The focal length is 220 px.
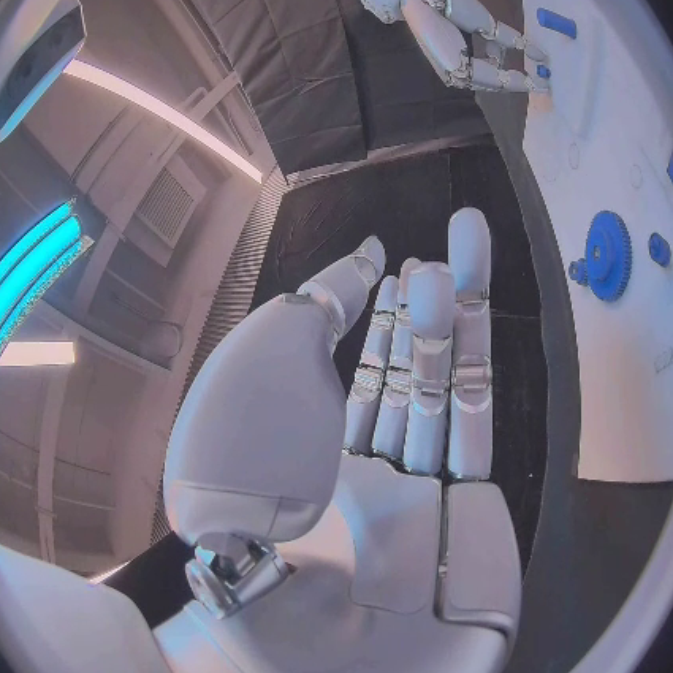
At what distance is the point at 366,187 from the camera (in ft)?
3.48

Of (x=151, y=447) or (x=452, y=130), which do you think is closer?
(x=452, y=130)

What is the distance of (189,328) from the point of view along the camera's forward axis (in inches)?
52.06

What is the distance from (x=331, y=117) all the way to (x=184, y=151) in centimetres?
161.2

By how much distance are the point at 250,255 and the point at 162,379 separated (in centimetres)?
97.9

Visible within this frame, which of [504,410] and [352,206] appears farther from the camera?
[352,206]

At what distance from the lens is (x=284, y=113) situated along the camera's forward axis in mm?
990

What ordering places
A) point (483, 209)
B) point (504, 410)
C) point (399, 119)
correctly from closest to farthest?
1. point (504, 410)
2. point (483, 209)
3. point (399, 119)

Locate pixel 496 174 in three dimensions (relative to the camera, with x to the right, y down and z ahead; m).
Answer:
(0.771, -0.608, 0.751)

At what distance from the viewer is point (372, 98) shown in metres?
0.86

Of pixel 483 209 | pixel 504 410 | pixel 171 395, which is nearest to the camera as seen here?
pixel 504 410

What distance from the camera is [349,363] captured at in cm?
78.1

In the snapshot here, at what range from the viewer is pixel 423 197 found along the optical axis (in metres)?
0.89

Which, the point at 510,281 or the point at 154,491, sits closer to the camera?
the point at 510,281

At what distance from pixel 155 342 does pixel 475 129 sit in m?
2.40

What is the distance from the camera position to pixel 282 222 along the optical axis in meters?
1.28

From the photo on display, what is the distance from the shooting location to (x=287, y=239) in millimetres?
1185

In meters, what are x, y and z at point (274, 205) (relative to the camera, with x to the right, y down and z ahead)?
(-0.449, -0.773, 1.420)

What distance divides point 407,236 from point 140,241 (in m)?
1.97

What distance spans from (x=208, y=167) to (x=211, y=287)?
129.0 centimetres

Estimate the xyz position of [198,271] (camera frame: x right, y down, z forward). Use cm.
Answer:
(-110.0, -41.3, 147.3)

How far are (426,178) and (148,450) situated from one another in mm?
2215

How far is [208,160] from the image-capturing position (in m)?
1.76
